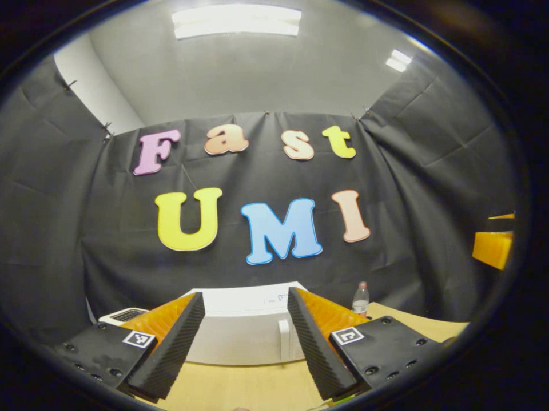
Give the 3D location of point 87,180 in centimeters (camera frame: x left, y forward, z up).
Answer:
(106.1, 63.1, 18.5)

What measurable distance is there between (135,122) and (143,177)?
2013 millimetres

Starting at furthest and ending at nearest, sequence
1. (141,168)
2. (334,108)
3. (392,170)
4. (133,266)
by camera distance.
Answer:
(334,108) > (392,170) > (141,168) > (133,266)

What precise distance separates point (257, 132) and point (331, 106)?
1.974m

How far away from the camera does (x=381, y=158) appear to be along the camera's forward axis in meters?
1.048

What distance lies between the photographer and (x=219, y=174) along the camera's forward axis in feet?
2.971

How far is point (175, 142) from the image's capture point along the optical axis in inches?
38.02

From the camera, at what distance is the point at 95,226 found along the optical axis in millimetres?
603

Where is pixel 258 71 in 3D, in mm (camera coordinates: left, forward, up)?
(99, 1714, 1917)

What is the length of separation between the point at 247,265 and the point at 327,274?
0.385m

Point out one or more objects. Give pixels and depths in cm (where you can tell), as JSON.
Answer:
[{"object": "closed microwave", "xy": [241, 336], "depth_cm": 34.7}, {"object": "table", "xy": [241, 388]}]

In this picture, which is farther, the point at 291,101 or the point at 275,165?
the point at 291,101

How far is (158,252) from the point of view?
0.686 m

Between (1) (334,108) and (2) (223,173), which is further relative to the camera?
(1) (334,108)

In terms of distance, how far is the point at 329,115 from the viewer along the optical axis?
1.164 meters

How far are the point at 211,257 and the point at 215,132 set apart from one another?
2.768 feet

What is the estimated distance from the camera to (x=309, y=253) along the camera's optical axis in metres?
0.828

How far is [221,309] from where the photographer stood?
0.391 meters
